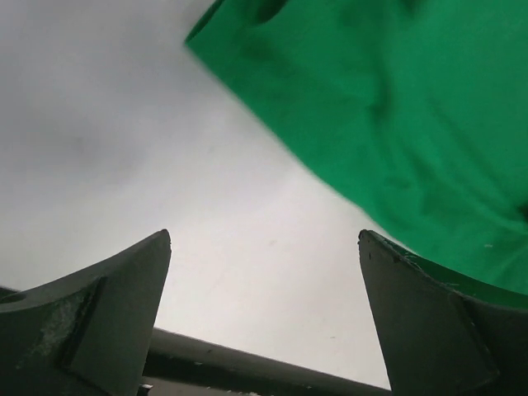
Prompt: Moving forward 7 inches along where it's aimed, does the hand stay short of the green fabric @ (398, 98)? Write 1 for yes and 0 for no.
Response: 0

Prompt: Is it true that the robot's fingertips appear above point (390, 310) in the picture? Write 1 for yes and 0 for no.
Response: 1.

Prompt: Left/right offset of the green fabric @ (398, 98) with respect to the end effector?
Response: Right 9.6 centimeters.

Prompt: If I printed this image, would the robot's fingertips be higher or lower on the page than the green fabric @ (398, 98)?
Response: Lower.

